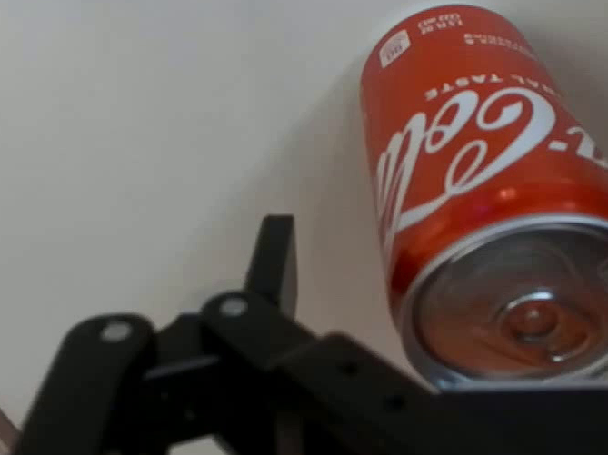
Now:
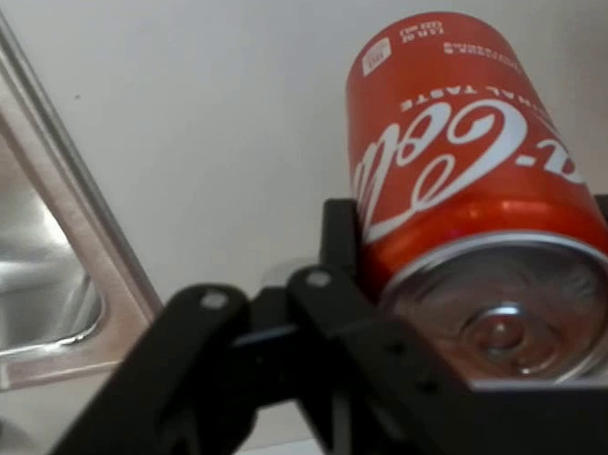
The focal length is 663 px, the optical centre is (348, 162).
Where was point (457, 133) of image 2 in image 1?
moved
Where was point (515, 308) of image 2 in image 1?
moved
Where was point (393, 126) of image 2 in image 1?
moved
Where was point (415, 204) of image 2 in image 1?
moved
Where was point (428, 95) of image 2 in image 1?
moved
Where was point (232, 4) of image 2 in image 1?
[107, 70]
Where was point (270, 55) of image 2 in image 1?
[174, 144]
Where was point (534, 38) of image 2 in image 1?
hidden
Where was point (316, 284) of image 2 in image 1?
on the gripper
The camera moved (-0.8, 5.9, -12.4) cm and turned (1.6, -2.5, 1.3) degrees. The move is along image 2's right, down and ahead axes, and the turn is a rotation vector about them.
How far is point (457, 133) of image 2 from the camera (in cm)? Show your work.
In image 1: it moved, so can't triangulate
Estimated depth ≈ 15.2 cm
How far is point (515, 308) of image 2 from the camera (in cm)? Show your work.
In image 1: it moved, so can't triangulate
Estimated depth ≈ 13.8 cm
